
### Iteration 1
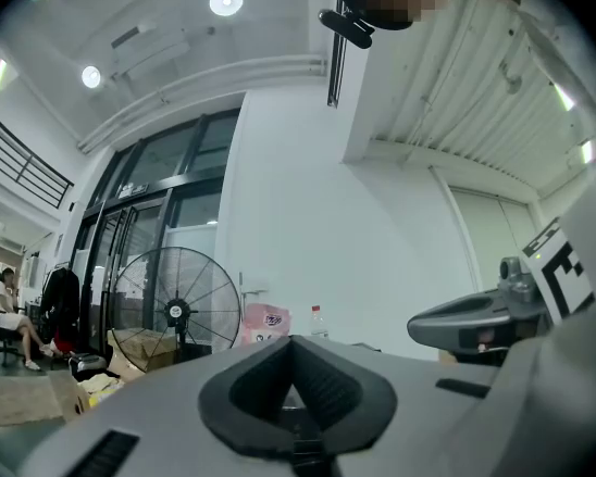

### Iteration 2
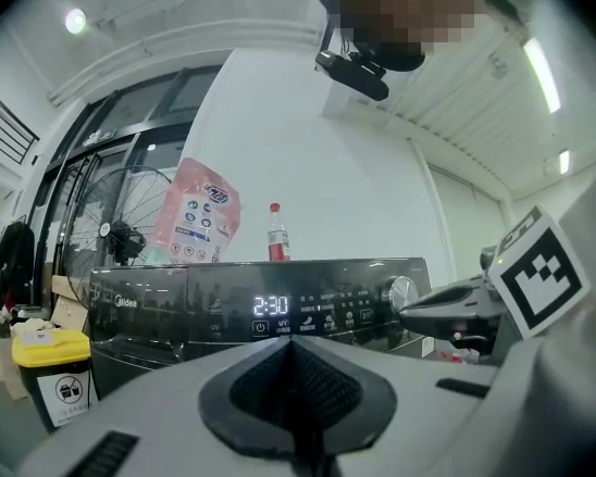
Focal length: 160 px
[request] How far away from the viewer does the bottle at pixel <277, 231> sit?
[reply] Roughly 0.47m
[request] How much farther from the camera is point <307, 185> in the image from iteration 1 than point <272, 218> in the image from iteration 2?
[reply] 0.91m
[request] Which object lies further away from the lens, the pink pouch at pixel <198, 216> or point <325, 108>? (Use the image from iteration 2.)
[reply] Point <325, 108>
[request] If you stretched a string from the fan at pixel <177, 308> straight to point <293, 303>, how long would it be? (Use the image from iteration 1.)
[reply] Roughly 0.71m
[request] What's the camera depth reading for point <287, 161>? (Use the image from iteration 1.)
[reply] Roughly 1.52m
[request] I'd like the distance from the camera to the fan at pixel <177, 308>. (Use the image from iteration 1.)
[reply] Roughly 0.70m
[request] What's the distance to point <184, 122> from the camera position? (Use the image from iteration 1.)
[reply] Roughly 2.53m
